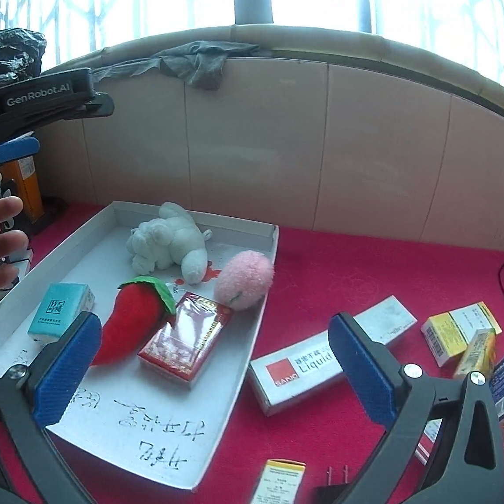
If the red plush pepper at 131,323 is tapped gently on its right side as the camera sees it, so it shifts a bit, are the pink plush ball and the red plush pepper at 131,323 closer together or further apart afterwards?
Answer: further apart
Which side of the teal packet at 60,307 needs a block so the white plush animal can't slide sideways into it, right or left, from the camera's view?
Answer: right
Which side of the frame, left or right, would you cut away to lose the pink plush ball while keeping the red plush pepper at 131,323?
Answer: right
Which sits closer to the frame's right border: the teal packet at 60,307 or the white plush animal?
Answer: the white plush animal
